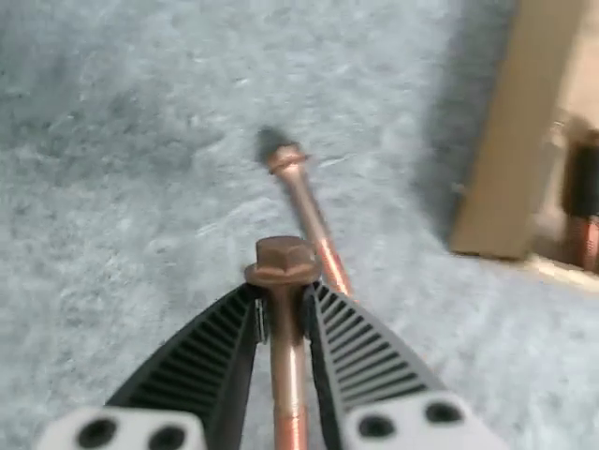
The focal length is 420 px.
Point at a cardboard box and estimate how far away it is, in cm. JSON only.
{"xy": [512, 217], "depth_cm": 17.4}
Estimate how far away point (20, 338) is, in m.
0.174
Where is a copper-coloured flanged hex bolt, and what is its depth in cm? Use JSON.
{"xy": [287, 266], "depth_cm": 11.7}
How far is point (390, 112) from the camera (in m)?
0.203
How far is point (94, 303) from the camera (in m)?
0.180
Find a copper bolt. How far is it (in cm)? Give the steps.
Position in the image: (285, 163)
Edges: (279, 146), (348, 279)
Apparent size = sqrt((348 - 279)^2 + (279 - 146)^2) = 150 px
Actual size: about 6.9 cm
Distance from the camera = focal length * actual size / apparent size = 420 * 6.9 / 150 = 19.3 cm
